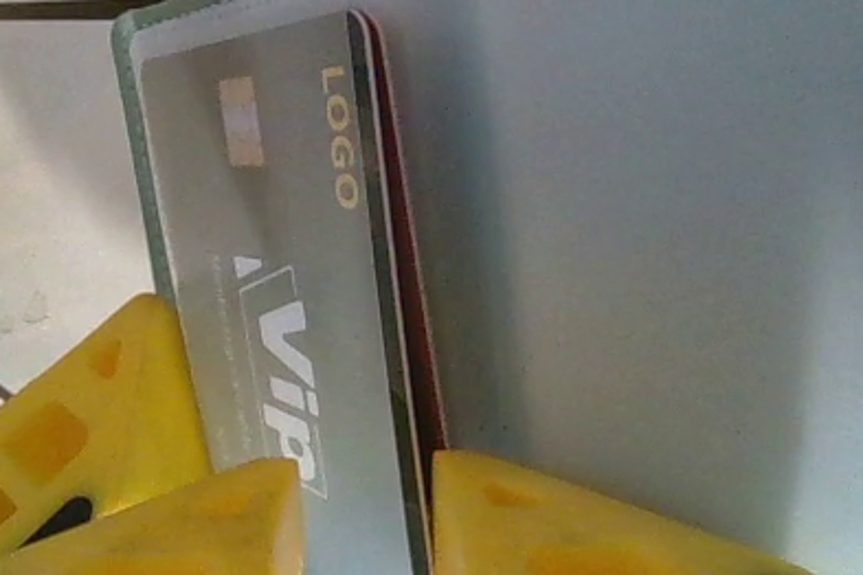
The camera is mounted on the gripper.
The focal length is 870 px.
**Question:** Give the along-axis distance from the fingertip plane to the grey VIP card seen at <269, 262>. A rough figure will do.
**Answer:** 3 cm

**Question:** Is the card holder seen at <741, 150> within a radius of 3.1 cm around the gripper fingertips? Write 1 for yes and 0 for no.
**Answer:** 0

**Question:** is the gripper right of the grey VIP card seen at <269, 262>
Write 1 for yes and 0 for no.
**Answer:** 1

